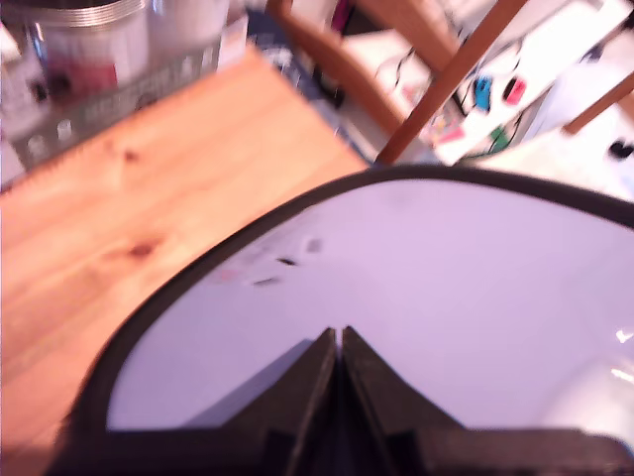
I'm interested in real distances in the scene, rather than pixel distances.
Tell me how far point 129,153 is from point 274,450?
1.577 feet

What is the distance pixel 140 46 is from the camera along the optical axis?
0.445 m

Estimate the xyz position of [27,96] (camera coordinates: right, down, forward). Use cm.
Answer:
(-25.4, -12.1, 38.9)

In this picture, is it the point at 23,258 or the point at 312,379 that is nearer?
the point at 312,379

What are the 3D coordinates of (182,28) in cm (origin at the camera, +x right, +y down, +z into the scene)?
(-14.4, -21.8, 47.2)

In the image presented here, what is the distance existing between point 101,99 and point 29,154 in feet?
0.285

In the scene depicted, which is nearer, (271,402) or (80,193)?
(271,402)

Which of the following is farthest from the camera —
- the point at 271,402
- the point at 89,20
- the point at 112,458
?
the point at 89,20

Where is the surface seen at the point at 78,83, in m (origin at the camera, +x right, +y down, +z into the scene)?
(-0.226, -0.143, 0.422)

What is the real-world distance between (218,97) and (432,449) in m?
0.549

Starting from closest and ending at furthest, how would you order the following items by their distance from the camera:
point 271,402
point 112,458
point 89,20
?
point 112,458, point 271,402, point 89,20

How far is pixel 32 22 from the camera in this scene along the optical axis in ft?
1.194

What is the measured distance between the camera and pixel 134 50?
44.3cm

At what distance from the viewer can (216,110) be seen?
1.768 ft

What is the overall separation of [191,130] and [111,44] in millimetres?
124

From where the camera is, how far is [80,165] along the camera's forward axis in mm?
462

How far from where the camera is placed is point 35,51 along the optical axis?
37.1 cm

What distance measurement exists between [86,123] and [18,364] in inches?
9.50

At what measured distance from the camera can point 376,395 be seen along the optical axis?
90 mm

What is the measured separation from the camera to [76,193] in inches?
17.62

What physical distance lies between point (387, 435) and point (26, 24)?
43.1cm

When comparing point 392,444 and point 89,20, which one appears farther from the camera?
point 89,20

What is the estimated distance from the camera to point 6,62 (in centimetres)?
35.5
